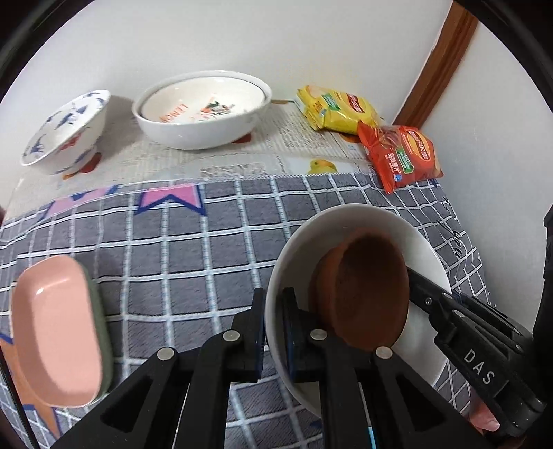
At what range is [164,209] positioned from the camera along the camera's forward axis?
20.8 cm

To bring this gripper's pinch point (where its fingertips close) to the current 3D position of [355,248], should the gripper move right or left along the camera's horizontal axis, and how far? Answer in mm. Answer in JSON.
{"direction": "right", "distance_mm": 47}

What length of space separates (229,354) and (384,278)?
103 millimetres

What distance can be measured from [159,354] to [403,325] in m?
0.13

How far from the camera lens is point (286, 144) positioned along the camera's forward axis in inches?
11.71

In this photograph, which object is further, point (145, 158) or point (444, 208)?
point (444, 208)

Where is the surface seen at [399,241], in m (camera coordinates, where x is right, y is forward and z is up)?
(0.086, 0.128, -0.001)

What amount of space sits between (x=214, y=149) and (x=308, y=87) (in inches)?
8.70

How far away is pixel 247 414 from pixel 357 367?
0.448ft

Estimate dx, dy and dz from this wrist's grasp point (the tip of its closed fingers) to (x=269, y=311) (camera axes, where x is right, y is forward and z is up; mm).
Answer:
(-1, -44, 5)

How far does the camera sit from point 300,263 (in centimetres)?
11.3

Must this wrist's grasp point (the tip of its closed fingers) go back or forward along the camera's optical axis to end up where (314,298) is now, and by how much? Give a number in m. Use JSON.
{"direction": "back", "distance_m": 0.028}

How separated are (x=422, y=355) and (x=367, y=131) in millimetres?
311

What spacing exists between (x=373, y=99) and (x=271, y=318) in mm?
574

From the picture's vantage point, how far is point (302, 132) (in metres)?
0.32

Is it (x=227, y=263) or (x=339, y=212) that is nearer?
(x=339, y=212)

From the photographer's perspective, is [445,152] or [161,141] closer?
[161,141]

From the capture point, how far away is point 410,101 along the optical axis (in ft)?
1.32

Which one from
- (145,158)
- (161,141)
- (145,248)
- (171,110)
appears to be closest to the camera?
(145,248)

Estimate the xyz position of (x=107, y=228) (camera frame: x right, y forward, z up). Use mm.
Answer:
(-181, 182, 13)

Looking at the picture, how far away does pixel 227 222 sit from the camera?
217 mm

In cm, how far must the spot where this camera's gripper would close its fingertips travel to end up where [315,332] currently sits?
5.4

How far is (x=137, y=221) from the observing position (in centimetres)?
19.4

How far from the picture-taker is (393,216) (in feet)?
0.40

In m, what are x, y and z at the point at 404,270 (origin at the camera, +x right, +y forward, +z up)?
(0.084, 0.118, -0.019)

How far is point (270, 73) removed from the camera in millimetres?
315

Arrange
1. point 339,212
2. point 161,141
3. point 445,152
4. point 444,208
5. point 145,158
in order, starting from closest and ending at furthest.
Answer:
point 339,212 → point 161,141 → point 145,158 → point 444,208 → point 445,152
